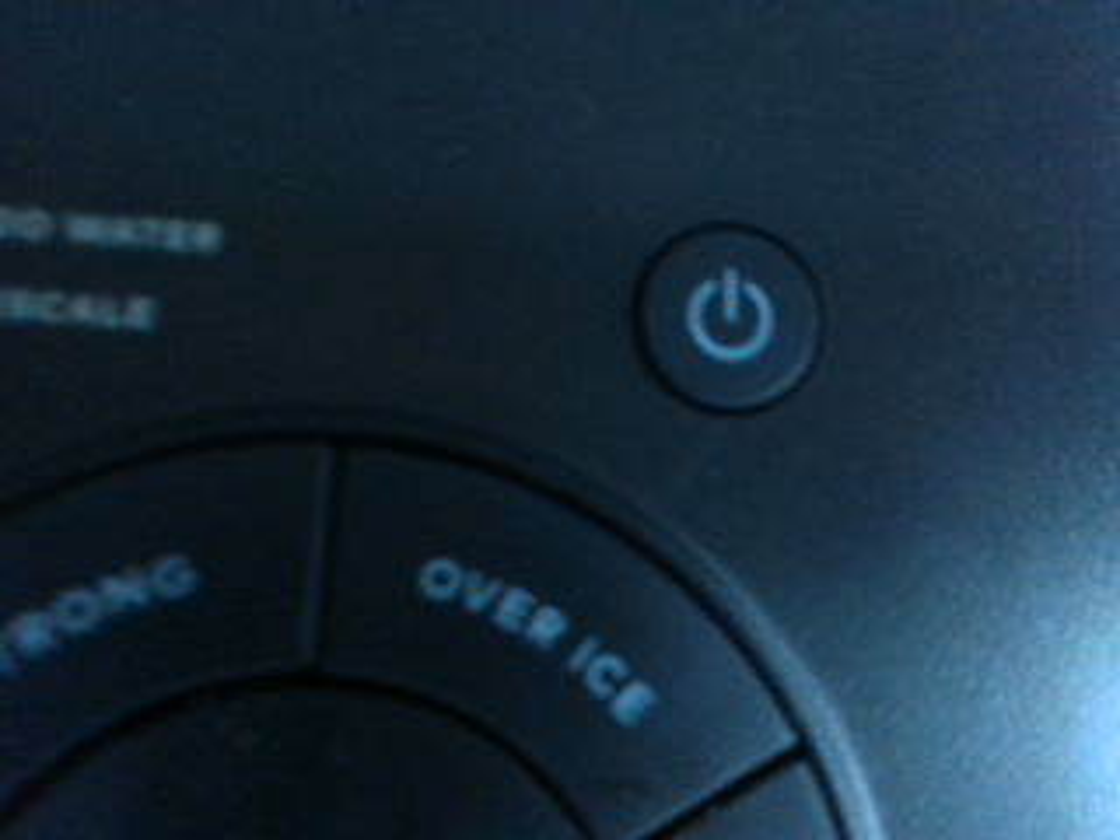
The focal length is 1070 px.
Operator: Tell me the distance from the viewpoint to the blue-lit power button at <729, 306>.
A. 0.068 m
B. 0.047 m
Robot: A.
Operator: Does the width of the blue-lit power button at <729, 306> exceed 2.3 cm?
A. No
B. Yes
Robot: A.
